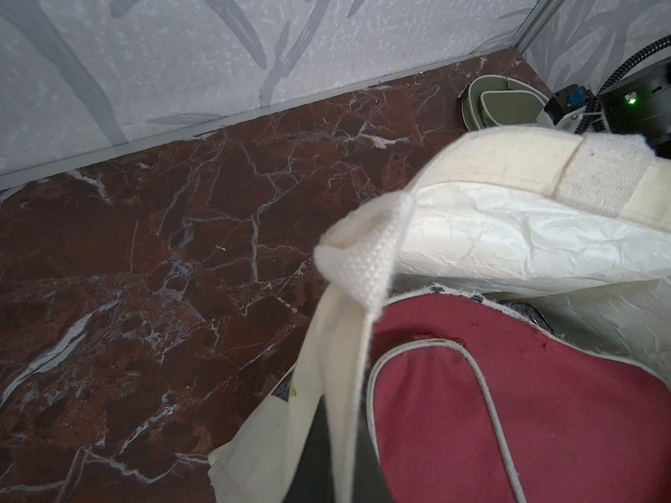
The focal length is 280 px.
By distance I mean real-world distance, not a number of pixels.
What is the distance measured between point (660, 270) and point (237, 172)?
1.322 ft

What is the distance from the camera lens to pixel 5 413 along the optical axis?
252 mm

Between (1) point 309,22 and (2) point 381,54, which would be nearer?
(1) point 309,22

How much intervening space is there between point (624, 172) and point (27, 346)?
0.47 meters

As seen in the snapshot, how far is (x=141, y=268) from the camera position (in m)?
0.31

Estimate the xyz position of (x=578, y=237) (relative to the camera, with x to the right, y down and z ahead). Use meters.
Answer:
(0.142, -0.008, 0.162)

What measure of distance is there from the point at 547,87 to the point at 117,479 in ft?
2.91

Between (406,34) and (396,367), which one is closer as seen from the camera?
(396,367)

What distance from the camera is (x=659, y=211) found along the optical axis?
140 mm

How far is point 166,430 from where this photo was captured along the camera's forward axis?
0.27 m

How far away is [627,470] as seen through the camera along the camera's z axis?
19.0 centimetres

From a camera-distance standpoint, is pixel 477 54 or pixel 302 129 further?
pixel 477 54

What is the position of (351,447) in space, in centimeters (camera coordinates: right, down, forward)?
(0.4, 4.5, 6.8)

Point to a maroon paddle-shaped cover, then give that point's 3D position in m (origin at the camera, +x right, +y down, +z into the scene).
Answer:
(526, 392), at (0.139, 0.096, 0.203)

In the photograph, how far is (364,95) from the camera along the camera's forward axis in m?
0.47

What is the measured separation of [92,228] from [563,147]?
0.42 m

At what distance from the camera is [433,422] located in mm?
178

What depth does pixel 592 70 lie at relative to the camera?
1.839 feet
